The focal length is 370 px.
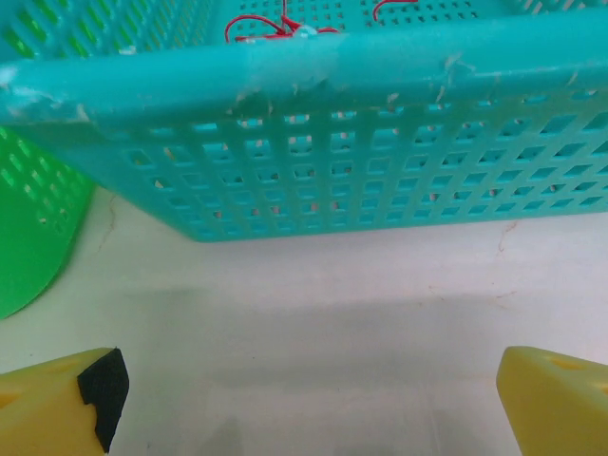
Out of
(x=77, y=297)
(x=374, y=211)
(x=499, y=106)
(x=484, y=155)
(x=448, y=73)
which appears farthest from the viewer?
(x=77, y=297)

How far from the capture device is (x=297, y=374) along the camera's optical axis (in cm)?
13.4

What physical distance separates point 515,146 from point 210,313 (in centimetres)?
12.2

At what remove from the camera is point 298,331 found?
14.3 cm

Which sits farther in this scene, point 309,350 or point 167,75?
point 309,350

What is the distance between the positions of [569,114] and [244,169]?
0.263 ft

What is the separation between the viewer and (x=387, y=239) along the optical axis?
6.36 inches

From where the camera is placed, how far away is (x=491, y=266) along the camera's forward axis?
0.492 feet

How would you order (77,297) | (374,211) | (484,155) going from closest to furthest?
(484,155) → (374,211) → (77,297)

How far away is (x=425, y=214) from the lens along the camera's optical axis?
147mm

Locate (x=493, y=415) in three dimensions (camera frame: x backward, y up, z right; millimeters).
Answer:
(-121, -61, 62)

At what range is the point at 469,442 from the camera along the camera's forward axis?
0.385 ft

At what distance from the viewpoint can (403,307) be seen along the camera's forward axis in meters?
0.144

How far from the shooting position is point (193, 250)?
6.63 inches

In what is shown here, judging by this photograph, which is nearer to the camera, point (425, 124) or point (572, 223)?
point (425, 124)

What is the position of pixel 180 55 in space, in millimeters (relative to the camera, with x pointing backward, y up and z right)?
(-60, 28, -20)

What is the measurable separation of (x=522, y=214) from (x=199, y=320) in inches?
5.45

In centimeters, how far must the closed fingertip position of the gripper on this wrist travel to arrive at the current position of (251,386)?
5.0

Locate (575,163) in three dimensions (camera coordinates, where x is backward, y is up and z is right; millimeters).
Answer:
(-111, 19, 81)

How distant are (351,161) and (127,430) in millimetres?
119

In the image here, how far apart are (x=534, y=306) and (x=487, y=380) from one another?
35 mm

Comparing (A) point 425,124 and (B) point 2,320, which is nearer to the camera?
(A) point 425,124

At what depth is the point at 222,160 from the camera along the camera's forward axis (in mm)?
97

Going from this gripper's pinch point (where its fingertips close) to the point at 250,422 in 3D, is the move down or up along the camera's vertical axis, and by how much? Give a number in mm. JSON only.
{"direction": "down", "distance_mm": 32}

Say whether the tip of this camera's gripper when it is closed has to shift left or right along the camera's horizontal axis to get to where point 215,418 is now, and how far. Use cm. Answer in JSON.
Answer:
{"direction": "left", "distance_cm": 3.3}

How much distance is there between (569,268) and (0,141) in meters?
0.215

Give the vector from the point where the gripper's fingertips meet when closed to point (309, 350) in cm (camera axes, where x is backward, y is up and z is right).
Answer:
(-4.6, -1.1, 0.0)
